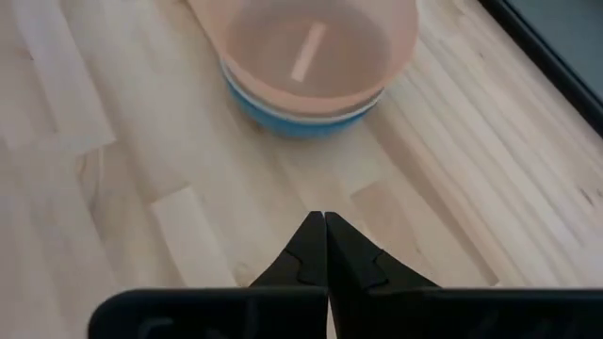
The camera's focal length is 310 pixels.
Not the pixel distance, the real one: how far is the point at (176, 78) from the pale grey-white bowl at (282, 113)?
160 millimeters or so.
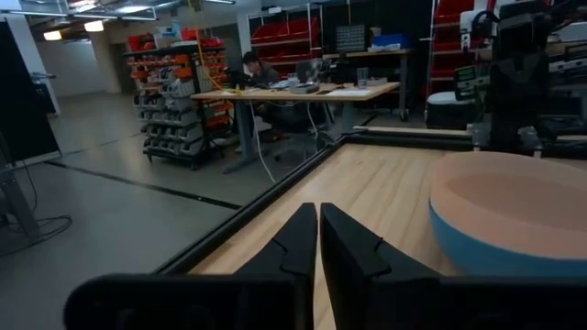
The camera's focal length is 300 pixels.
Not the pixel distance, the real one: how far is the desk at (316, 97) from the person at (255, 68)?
1056 millimeters or so.
